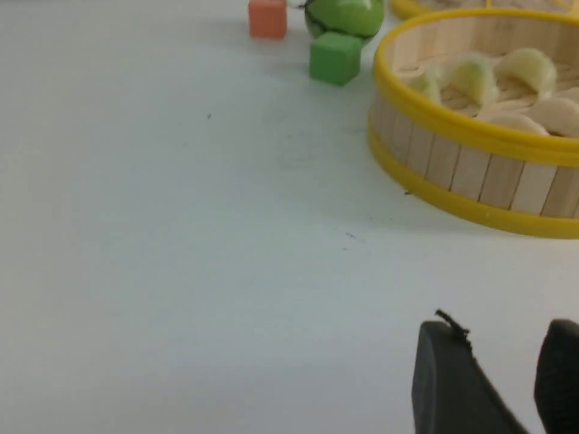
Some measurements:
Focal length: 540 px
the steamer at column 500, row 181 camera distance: 32.4 cm.
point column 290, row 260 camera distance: 31.3 cm.
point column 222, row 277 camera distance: 30.1 cm.
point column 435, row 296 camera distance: 29.4 cm.
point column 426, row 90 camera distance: 39.0 cm.
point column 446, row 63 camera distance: 42.9 cm.
